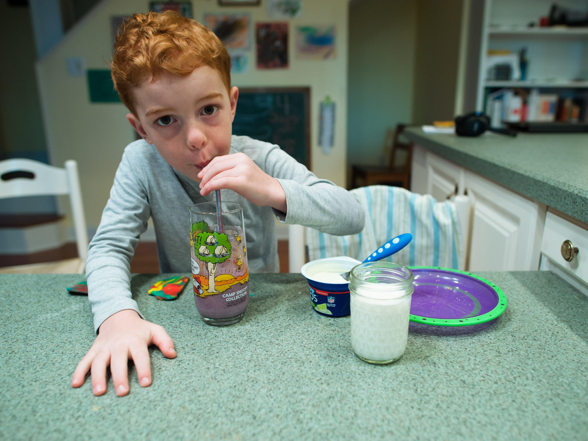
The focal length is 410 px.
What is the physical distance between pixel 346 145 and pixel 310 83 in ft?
3.16

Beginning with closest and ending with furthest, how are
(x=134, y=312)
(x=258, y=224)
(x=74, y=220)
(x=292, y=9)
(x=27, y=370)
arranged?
1. (x=27, y=370)
2. (x=134, y=312)
3. (x=258, y=224)
4. (x=74, y=220)
5. (x=292, y=9)

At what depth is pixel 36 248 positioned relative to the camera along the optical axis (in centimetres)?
320

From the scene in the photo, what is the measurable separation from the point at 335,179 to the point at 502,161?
2.12m

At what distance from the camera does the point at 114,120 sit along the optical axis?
3071 millimetres

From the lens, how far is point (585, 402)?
42 cm

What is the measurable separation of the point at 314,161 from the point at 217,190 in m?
2.63

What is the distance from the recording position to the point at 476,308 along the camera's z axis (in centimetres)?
62

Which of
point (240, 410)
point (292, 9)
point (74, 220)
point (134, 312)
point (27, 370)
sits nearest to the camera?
point (240, 410)

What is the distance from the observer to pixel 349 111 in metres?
4.61

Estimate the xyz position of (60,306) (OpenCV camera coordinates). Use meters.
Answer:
(-0.37, 0.14, 0.68)

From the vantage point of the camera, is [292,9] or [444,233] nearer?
[444,233]

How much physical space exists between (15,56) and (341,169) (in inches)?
140

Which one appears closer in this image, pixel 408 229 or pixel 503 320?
pixel 503 320

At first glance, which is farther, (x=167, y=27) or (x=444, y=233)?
(x=444, y=233)

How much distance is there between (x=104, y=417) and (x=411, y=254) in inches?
32.3

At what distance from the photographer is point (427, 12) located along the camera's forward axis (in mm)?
4175

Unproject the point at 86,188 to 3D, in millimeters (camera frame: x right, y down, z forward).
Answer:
(-1589, -248, 3222)

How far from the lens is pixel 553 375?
0.46 m

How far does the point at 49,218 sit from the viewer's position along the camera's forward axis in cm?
330

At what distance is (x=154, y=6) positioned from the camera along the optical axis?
2900mm

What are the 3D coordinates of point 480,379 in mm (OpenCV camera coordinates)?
(209, 178, 458)

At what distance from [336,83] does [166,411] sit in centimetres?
283
